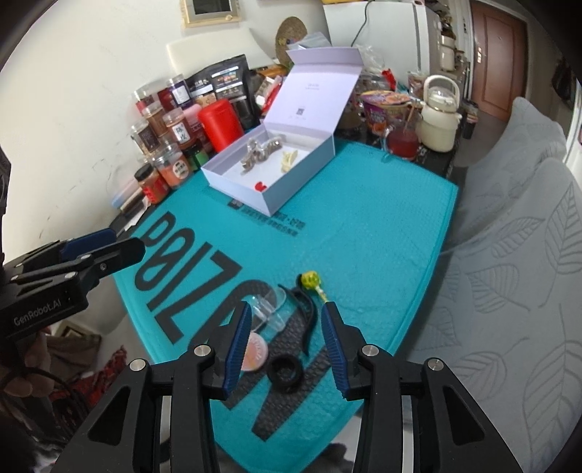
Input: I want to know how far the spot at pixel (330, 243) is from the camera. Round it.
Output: I'd estimate 35 cm.
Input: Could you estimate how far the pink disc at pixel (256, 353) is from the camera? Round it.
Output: That's 27 cm.
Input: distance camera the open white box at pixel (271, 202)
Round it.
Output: I'd say 40 cm.
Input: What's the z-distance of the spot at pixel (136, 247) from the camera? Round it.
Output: Depth: 13 cm.
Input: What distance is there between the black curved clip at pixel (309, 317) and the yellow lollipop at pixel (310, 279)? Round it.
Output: Around 5 cm, point to point.
